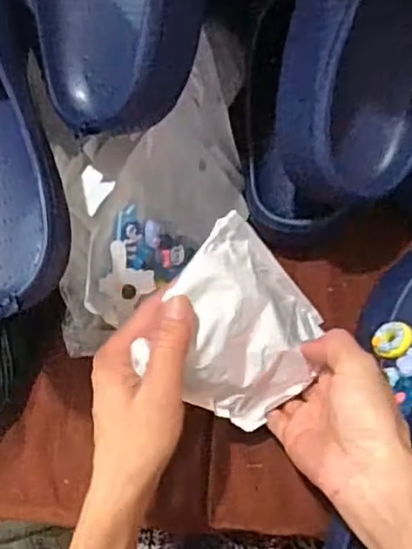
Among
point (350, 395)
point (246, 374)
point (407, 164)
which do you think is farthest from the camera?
point (407, 164)

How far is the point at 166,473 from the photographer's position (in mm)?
434

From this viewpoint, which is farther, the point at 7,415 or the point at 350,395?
the point at 7,415

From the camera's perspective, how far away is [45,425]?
0.458 metres

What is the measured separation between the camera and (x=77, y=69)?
15.01 inches

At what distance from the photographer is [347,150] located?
434 mm

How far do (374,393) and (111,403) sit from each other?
0.147 m

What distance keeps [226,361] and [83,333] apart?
0.130 metres

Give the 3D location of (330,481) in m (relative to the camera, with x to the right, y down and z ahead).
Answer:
(0.071, 0.118, 0.336)

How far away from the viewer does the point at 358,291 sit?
0.476 m

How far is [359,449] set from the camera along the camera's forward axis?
12.95 inches

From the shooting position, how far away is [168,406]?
32.1 centimetres

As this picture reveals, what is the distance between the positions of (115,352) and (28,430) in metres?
0.166

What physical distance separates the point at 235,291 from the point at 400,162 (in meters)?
0.139

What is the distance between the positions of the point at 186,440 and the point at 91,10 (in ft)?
0.915

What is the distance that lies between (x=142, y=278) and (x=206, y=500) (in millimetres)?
173

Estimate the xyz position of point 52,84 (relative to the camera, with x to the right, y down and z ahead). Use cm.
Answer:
(-9.2, -10.6, 38.1)

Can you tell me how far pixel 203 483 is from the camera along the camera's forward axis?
435mm

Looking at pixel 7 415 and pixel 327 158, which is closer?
pixel 327 158

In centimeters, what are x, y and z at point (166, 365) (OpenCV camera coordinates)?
(-2.2, 5.0, 32.5)

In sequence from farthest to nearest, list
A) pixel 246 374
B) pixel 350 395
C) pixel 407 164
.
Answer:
pixel 407 164 → pixel 246 374 → pixel 350 395

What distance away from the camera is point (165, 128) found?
431 mm

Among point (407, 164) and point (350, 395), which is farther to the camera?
point (407, 164)
